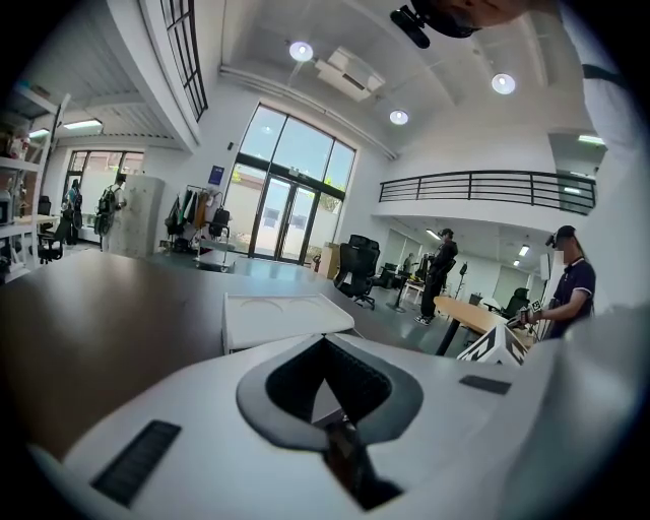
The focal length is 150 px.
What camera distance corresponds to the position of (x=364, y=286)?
216.3 cm

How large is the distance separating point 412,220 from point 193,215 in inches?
261.03

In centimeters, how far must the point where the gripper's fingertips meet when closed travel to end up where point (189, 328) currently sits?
33.1

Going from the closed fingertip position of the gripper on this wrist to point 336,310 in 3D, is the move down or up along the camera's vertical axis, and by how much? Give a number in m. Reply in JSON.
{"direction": "down", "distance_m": 0.072}

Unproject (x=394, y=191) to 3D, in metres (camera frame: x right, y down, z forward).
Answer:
(2.516, -2.401, 4.942)

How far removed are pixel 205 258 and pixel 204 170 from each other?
226.5 cm

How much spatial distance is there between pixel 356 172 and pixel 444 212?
313.1 centimetres

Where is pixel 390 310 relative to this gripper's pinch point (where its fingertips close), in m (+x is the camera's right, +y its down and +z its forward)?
(1.408, 1.055, 2.920)

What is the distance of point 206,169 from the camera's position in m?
2.855

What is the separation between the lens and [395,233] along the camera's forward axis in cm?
646.4

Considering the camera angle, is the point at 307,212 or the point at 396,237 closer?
the point at 307,212

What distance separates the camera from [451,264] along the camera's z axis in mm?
2325

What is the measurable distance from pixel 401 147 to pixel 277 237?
18.360ft

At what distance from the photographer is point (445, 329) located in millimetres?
2518

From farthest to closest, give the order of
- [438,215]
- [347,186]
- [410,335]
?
[347,186] > [438,215] > [410,335]

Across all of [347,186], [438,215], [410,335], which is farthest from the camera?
[347,186]

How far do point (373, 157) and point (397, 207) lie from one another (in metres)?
2.200

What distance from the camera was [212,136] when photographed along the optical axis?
269.8cm

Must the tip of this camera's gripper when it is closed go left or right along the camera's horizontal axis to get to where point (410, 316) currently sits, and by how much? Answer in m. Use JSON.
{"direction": "right", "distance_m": 1.843}

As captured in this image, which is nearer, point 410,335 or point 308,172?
point 410,335

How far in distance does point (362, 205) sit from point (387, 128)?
3.357m

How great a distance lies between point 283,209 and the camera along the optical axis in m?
4.403

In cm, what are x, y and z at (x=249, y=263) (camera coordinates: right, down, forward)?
(-188.0, 12.8, 363.1)

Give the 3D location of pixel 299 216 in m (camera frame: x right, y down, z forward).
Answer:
(-0.785, -1.311, 4.682)

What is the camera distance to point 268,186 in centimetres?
403.0

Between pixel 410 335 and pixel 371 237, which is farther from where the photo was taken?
pixel 371 237

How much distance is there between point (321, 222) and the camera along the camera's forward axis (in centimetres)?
506.3
